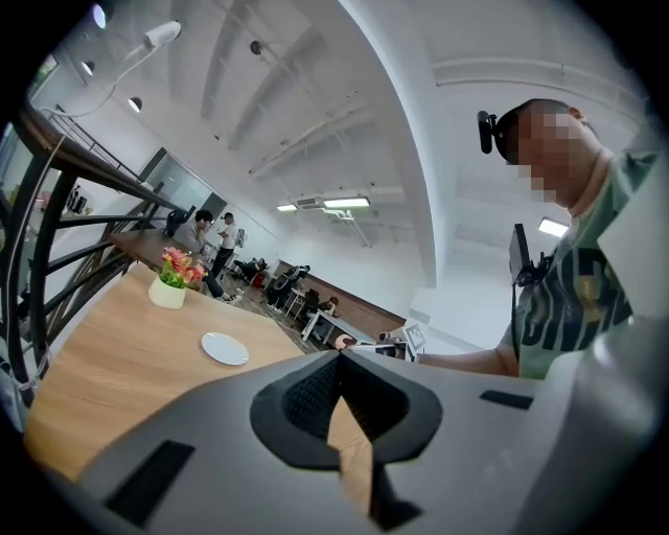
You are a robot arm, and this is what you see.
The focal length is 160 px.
Compute the depth difference, the surface at (373, 300) minus the plate located at (225, 347). Give it in meters. Answer in a sentence. In this image, the surface at (373, 300) is behind the plate located at (225, 347) by roughly 3.04 meters.
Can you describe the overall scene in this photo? A wide fisheye view shows a large white indoor space with a curved beam and bright ceiling lights. A grey and black gripper fills the bottom of the frame, near a table holding a potted plant and a white dish, with a black railing at the left. A person in a green patterned shirt with a device strapped to their head is close by on the right, and other people are in the background.
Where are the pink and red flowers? In a small pale pot on the table
Is the surface at (396, 223) set back farther from the camera than the surface at (339, 306)? No.
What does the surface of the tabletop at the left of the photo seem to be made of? Light-coloured wood
